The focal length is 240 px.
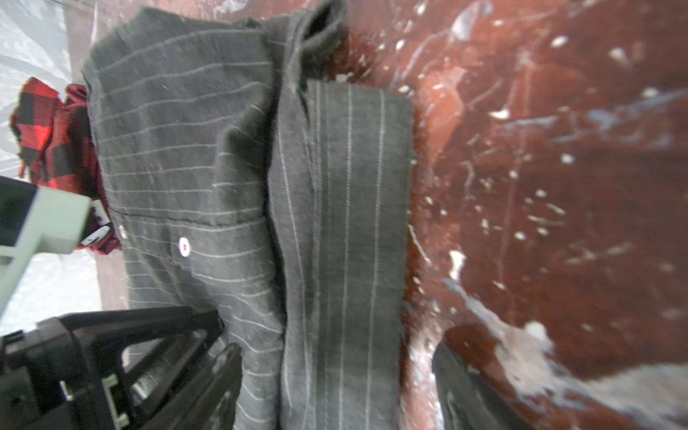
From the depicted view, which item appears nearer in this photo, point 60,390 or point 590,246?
point 590,246

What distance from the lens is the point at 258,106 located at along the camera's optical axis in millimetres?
110

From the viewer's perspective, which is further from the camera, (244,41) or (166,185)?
(166,185)

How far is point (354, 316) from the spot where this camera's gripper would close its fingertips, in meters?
0.02

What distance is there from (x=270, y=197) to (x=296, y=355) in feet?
0.23

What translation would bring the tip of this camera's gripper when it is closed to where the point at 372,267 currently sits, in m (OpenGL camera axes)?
(0.016, 0.031, -0.003)

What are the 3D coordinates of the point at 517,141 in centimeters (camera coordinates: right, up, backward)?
(5.7, 2.2, -7.5)

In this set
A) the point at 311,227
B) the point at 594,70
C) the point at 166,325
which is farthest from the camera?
the point at 166,325

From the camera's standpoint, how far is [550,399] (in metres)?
0.08

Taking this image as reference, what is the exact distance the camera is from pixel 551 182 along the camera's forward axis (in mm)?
72

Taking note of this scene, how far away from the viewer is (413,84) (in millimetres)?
92

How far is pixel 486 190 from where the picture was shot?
8.2cm

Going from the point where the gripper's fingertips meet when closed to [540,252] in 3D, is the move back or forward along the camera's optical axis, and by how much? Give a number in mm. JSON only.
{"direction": "back", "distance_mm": 20}

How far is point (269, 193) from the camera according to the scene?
0.375 feet

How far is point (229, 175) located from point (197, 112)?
0.149 feet

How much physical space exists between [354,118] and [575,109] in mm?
64

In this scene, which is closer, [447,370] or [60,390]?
[447,370]

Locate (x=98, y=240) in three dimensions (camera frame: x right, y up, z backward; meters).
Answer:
(-0.342, -0.032, -0.349)

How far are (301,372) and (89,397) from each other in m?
0.10

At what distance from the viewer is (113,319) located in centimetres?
13.9

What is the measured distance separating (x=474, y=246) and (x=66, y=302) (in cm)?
80.4

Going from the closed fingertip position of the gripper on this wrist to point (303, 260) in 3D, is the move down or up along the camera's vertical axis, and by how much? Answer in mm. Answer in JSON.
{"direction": "up", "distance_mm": 32}

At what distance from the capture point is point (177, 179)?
144mm

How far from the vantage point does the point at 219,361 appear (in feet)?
0.27

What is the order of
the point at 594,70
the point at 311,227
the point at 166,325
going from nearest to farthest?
the point at 594,70, the point at 311,227, the point at 166,325

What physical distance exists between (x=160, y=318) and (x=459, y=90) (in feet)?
0.61

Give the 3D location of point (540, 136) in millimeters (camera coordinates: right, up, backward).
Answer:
(61, 22, -72)
